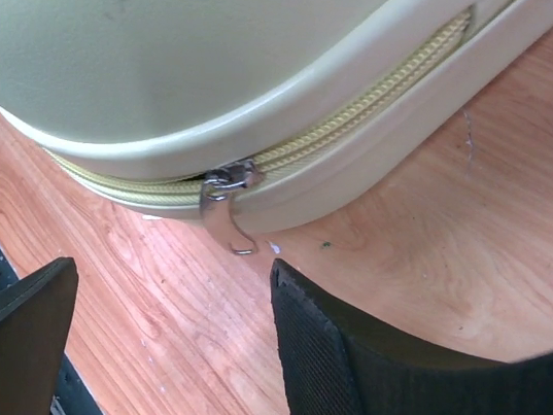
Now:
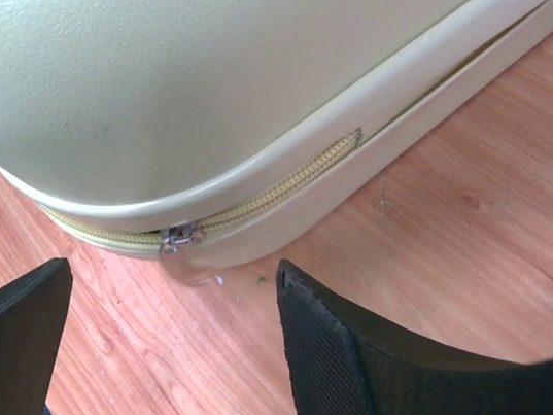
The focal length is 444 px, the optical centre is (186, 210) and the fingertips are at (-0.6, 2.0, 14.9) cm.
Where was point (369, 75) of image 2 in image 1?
out of view
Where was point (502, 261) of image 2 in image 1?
out of view
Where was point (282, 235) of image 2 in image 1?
[348, 187]
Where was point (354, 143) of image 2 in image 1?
[462, 34]
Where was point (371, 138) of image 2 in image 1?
[482, 29]
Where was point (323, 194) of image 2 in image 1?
[408, 121]
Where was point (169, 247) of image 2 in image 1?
[213, 195]
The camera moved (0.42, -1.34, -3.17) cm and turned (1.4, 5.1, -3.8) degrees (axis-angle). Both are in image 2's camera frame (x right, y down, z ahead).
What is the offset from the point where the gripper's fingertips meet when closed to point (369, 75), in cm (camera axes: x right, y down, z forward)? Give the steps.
Same point in image 1: out of view, so can't triangulate
Depth ~ 13.6 cm
Right of the camera = (x - centre x) * depth / focal length = (369 - 186) * 13.6 / 444 = 5.6 cm
Down from the camera = (y - centre y) * depth / focal length = (75 - 210) * 13.6 / 444 = -4.1 cm
From the fingertips = (right, down, depth) - fingertips = (5.6, -4.1, 13.6) - (-0.6, 2.0, 14.9) = (6.2, -6.1, -1.3) cm
Between the fingers? no
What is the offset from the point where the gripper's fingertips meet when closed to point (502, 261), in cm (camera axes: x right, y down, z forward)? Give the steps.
Same point in image 1: out of view, so can't triangulate
Depth ~ 21.4 cm
Right of the camera ~ 15.4 cm
Down from the camera ~ 2.5 cm
From the fingertips = (right, down, depth) - fingertips = (15.4, 2.5, 21.4) - (-0.6, 2.0, 14.9) = (16.0, 0.5, 6.5) cm
Between the fingers? no
